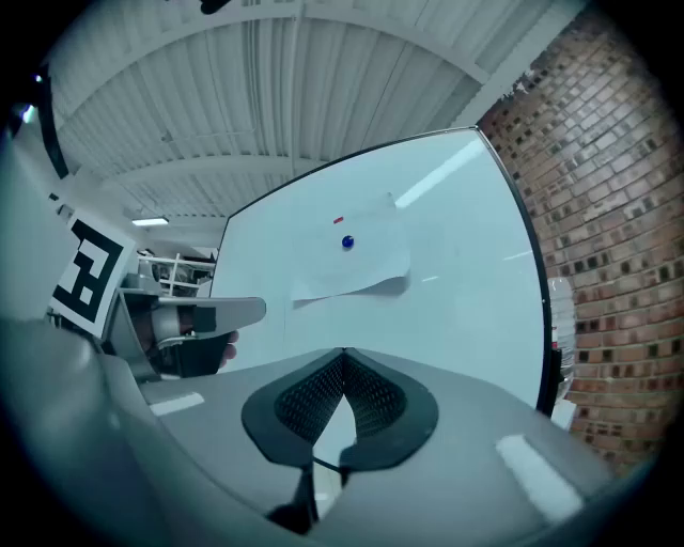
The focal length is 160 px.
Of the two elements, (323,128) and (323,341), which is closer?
(323,341)

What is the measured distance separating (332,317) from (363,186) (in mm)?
334

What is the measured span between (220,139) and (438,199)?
215.5 centimetres

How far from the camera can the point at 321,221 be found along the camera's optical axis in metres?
0.419

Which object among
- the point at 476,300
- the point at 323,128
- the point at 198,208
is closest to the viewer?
the point at 476,300

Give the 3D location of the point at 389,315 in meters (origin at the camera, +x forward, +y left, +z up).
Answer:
(0.297, -0.090, -0.087)

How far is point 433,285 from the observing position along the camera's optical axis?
276mm

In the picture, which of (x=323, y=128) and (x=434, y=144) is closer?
(x=434, y=144)

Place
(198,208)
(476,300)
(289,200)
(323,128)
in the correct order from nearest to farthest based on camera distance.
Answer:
(476,300) → (289,200) → (323,128) → (198,208)

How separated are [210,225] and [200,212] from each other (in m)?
0.407

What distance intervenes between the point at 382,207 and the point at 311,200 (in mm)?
217

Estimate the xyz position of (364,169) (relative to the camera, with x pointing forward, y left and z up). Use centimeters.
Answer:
(39.9, -6.2, 27.8)

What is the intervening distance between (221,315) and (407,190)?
15.92 inches

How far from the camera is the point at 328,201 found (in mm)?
423

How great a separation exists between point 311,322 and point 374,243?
23.2 cm

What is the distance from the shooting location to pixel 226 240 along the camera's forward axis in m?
0.687

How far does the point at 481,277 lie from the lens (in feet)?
0.799

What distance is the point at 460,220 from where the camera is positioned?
277 mm

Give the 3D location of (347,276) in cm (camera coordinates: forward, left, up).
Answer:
(35.5, -1.2, -1.3)

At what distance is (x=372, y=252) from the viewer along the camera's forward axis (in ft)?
1.122

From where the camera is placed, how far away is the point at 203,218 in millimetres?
2536

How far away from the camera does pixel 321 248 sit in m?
0.401
